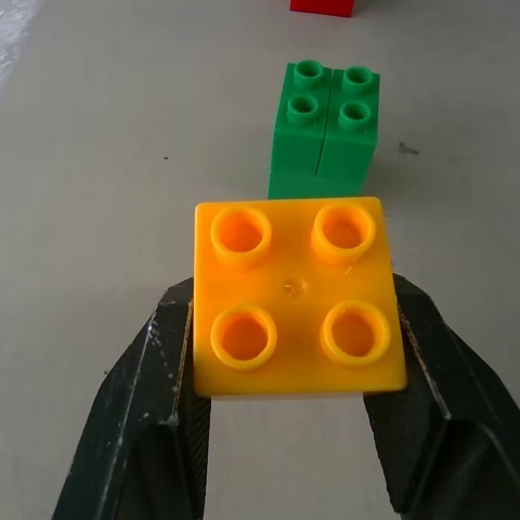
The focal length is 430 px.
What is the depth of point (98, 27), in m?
0.207
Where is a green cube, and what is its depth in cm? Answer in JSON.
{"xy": [302, 111], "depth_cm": 13.5}
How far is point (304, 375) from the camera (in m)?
0.067
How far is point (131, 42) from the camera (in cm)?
20.1
